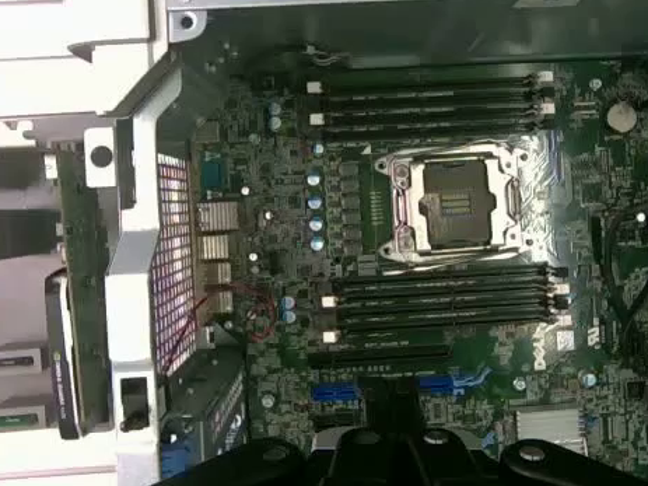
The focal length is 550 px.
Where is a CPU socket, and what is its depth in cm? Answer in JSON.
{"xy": [455, 193], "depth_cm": 36.0}
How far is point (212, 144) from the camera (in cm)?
35.7
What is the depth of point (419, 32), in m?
0.277
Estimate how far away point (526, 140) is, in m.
0.363
